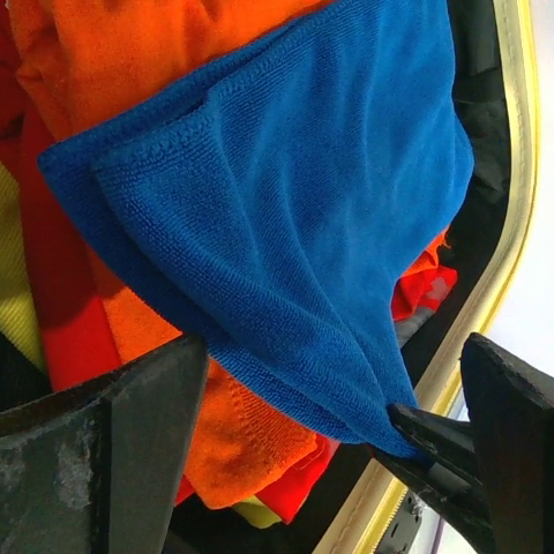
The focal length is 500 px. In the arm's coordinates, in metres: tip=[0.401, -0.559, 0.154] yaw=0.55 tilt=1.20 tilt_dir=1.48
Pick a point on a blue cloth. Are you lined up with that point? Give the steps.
Blue cloth: at (260, 195)
Going straight down, the gripper lands at: (313, 336)
Error right in the image ≈ 0.013 m, ignoring height (the point only appears left of the landing spot because of the viewpoint)
Error up in the image ≈ 0.046 m
Image right, in the arm's axes = (cos(yaw), sin(yaw)) = (cos(0.55), sin(0.55)) = (0.853, 0.523)
Image up, in the arm's axes = (-sin(yaw), cos(yaw)) = (-0.523, 0.853)
Move = error right · image right + error up · image up = 0.013 · (0.853, 0.523) + 0.046 · (-0.523, 0.853) = (-0.013, 0.046) m
New position = tip + move = (0.401, -0.559) + (-0.013, 0.046) = (0.388, -0.513) m
Distance to move = √((-0.013)² + 0.046²) = 0.048 m
Lined up (within 0.02 m)? 0.048 ≥ 0.02, so no
